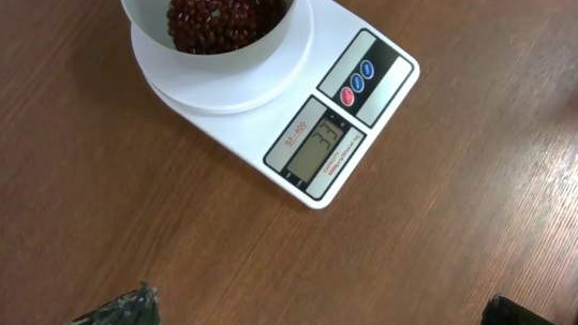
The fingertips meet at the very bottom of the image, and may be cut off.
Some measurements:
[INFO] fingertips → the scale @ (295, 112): 20.9 cm
